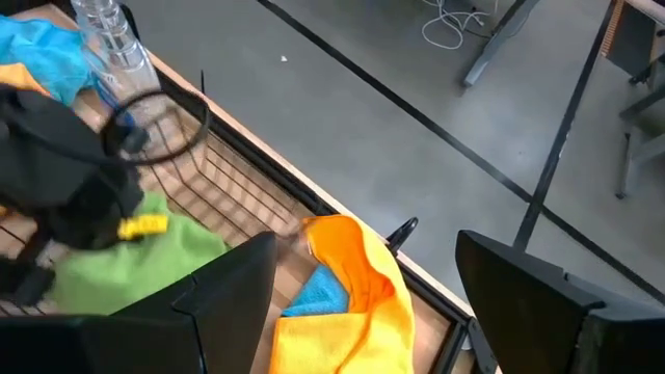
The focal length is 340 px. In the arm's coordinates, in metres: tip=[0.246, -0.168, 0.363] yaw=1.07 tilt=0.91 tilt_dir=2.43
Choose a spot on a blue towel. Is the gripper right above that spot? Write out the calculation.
Blue towel: at (322, 299)
Going straight down, the gripper lands at: (272, 342)
Gap right in the picture ~ 0.062 m
Gap up in the picture ~ 0.055 m
Picture right, in the arm's axes = (cos(yaw), sin(yaw)) = (cos(1.07), sin(1.07)) = (0.480, 0.877)
Picture up, in the arm's axes = (-sin(yaw), cos(yaw)) = (-0.877, 0.480)
Move = gap right * picture right + gap up * picture up = 0.062 * (0.480, 0.877) + 0.055 * (-0.877, 0.480) = (-0.018, 0.081) m
New position = tip + move = (0.246, -0.168) + (-0.018, 0.081) = (0.228, -0.087) m
Distance to move = sqrt((-0.018)**2 + 0.081**2) = 0.083 m
Lined up (within 0.02 m)? 0.083 >= 0.02, so no
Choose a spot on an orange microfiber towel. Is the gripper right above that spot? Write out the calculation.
Orange microfiber towel: at (358, 341)
Going straight down, the gripper lands at: (272, 342)
Gap right in the picture ~ 0.104 m
Gap up in the picture ~ 0.003 m
Picture right, in the arm's axes = (cos(yaw), sin(yaw)) = (cos(1.07), sin(1.07)) = (0.480, 0.877)
Picture up, in the arm's axes = (-sin(yaw), cos(yaw)) = (-0.877, 0.480)
Move = gap right * picture right + gap up * picture up = 0.104 * (0.480, 0.877) + 0.003 * (-0.877, 0.480) = (0.047, 0.093) m
New position = tip + move = (0.246, -0.168) + (0.047, 0.093) = (0.293, -0.075) m
Distance to move = sqrt(0.047**2 + 0.093**2) = 0.104 m
Lined up (within 0.02 m)? 0.104 >= 0.02, so no
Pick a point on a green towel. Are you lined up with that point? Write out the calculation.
Green towel: at (107, 278)
Going straight down, the gripper lands at: (272, 342)
Gap right in the picture ~ -0.160 m
Gap up in the picture ~ 0.040 m
Picture right, in the arm's axes = (cos(yaw), sin(yaw)) = (cos(1.07), sin(1.07)) = (0.480, 0.877)
Picture up, in the arm's axes = (-sin(yaw), cos(yaw)) = (-0.877, 0.480)
Move = gap right * picture right + gap up * picture up = -0.160 * (0.480, 0.877) + 0.040 * (-0.877, 0.480) = (-0.112, -0.121) m
New position = tip + move = (0.246, -0.168) + (-0.112, -0.121) = (0.134, -0.289) m
Distance to move = sqrt((-0.112)**2 + (-0.121)**2) = 0.165 m
Lined up (within 0.02 m)? 0.165 >= 0.02, so no
